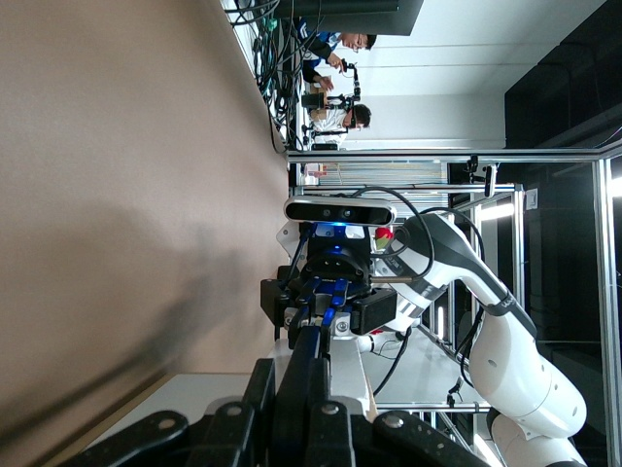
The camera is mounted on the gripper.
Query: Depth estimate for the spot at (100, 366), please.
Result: around 292 mm
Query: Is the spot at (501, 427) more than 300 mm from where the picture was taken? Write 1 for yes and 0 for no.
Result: 1
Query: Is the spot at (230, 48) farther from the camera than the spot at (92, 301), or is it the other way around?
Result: the spot at (230, 48)
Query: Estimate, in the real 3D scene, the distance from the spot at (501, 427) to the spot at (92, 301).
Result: around 735 mm
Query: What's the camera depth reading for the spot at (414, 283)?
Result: around 586 mm
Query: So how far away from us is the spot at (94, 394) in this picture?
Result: around 285 mm
